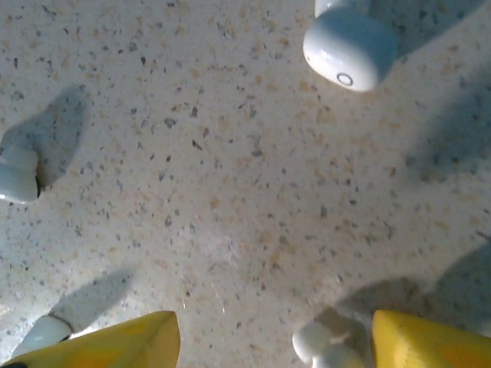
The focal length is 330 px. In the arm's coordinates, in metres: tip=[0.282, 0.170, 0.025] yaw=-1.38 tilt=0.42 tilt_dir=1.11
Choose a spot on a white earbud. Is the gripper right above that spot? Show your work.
White earbud: at (349, 48)
Spot straight below the gripper: (289, 303)
Gap right in the image ≈ 0.018 m
Gap up in the image ≈ 0.072 m
Image right, in the arm's axes = (cos(yaw), sin(yaw)) = (cos(-1.38), sin(-1.38)) = (0.190, -0.982)
Image up, in the arm's axes = (-sin(yaw), cos(yaw)) = (0.982, 0.190)
Move = gap right × image right + gap up × image up = 0.018 × (0.190, -0.982) + 0.072 × (0.982, 0.190) = (0.074, -0.004) m
Goal = tip + move = (0.282, 0.170) + (0.074, -0.004) = (0.356, 0.166) m
Distance to move = √(0.074² + (-0.004)²) = 0.074 m
Lined up (within 0.02 m)? 0.074 ≥ 0.02, so no
